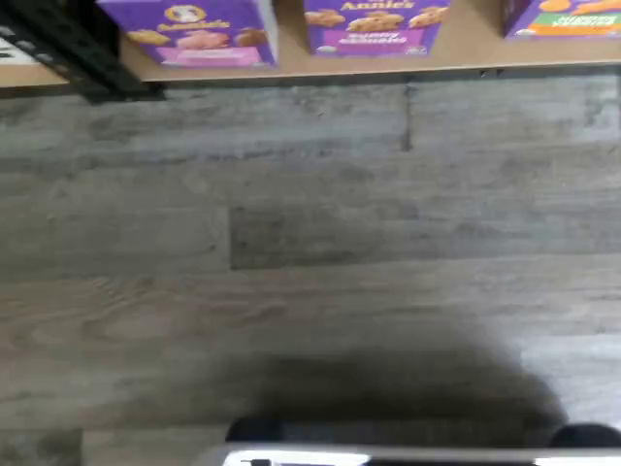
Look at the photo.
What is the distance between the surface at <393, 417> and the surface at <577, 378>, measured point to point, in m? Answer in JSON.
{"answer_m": 0.235}

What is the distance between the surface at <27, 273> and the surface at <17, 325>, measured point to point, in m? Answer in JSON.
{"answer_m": 0.070}

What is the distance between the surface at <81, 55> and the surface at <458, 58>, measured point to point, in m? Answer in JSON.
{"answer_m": 0.420}

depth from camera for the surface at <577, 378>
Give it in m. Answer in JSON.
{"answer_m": 0.735}

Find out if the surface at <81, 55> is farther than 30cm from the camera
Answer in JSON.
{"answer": true}

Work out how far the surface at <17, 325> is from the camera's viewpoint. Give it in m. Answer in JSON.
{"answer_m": 0.775}

